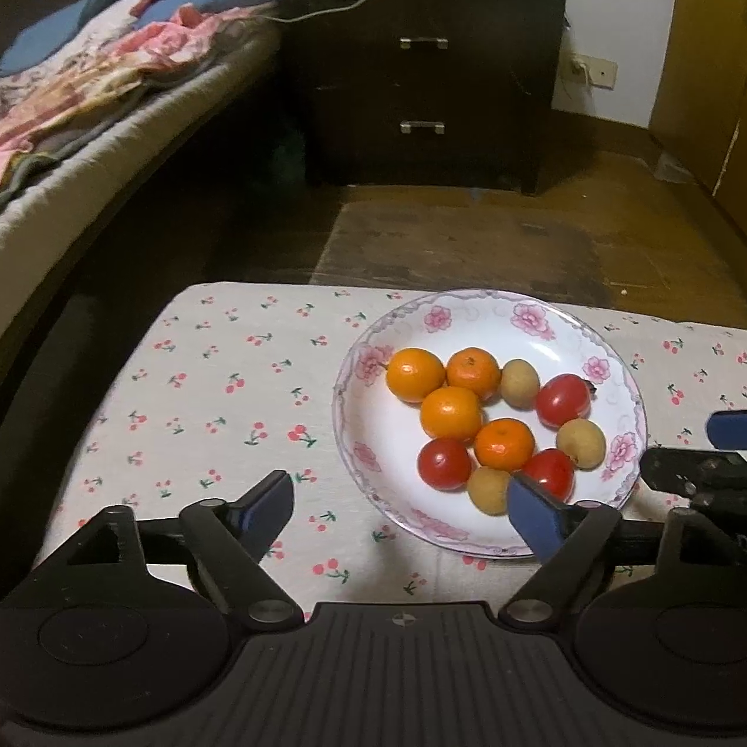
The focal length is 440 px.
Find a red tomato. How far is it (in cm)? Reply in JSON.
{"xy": [445, 465], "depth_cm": 22.8}
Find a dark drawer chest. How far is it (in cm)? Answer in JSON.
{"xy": [428, 83], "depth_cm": 75.4}
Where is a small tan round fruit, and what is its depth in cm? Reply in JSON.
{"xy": [581, 438], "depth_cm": 23.1}
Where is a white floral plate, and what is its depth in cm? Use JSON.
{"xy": [379, 435], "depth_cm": 25.4}
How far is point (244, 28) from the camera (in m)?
0.535
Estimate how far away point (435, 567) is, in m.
0.220
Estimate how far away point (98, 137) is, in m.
0.294
